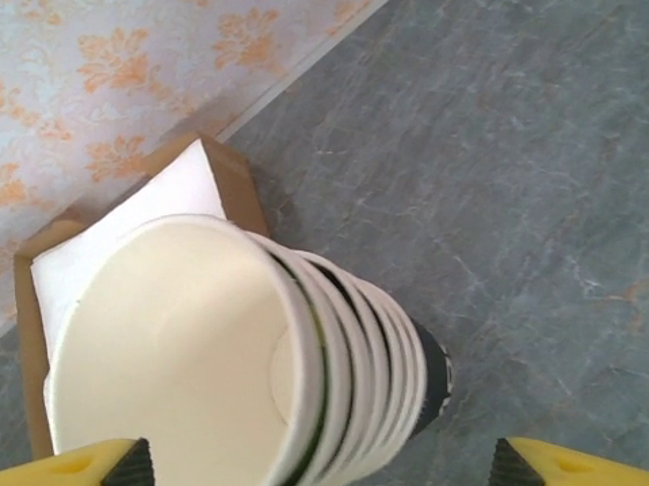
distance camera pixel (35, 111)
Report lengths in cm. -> 36.7 cm
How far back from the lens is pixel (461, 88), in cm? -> 35.0 cm
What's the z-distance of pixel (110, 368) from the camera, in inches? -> 6.7 in
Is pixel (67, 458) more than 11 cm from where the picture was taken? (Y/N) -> N
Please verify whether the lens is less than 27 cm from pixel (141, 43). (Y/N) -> N
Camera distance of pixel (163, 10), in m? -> 0.352 m
